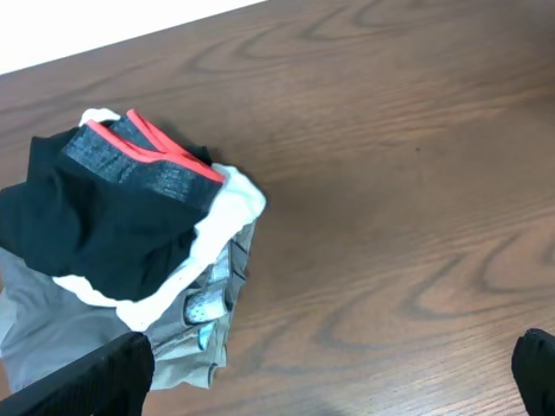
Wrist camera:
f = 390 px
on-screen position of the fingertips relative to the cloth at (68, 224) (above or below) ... Below
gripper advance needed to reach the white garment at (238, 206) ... 13.8 inches
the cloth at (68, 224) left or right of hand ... Left
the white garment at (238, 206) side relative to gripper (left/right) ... Left
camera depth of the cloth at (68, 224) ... 14.6 inches
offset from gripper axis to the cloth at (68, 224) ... Left: 10.1 inches, then down: 3.9 inches
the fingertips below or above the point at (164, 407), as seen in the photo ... Above
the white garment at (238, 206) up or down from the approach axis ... Down
